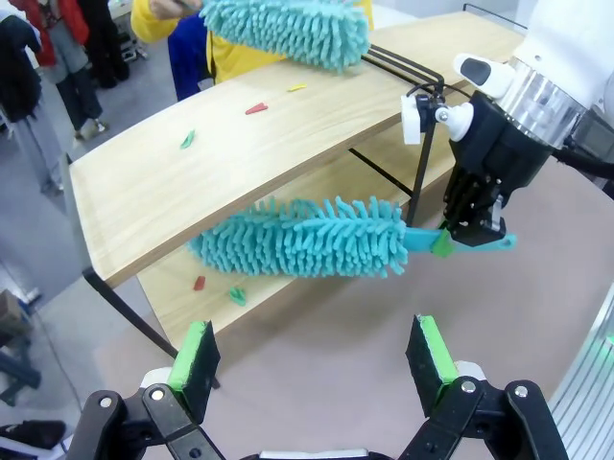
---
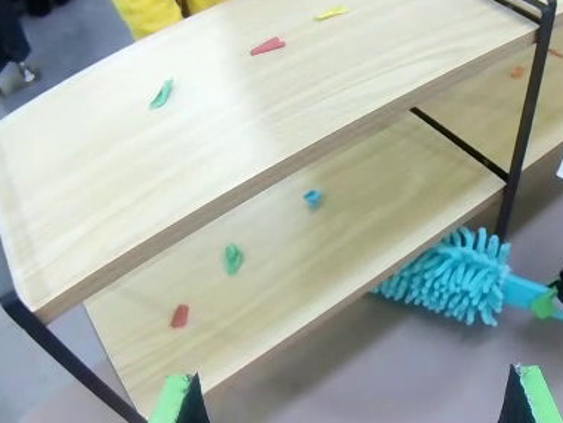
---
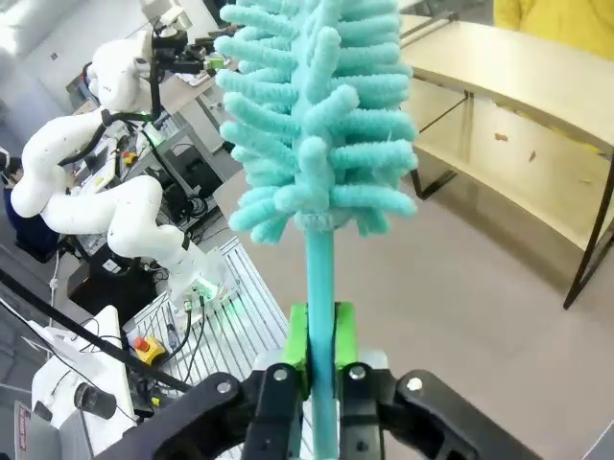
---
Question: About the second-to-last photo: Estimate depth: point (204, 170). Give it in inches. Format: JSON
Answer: {"result_in": 12.0}

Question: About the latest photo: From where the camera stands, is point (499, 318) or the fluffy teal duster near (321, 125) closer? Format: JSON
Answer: {"result": "fluffy teal duster near (321, 125)"}

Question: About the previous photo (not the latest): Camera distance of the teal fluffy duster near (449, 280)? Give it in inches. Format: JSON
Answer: {"result_in": 20.3}

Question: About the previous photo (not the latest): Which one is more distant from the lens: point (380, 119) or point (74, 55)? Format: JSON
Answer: {"result": "point (74, 55)"}

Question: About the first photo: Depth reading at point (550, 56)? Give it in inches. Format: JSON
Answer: {"result_in": 7.9}

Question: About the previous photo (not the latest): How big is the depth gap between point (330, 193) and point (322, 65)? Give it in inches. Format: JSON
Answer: {"result_in": 6.7}

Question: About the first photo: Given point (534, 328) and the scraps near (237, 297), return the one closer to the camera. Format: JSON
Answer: {"result": "scraps near (237, 297)"}

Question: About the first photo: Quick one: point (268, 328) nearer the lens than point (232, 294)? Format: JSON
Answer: {"result": false}

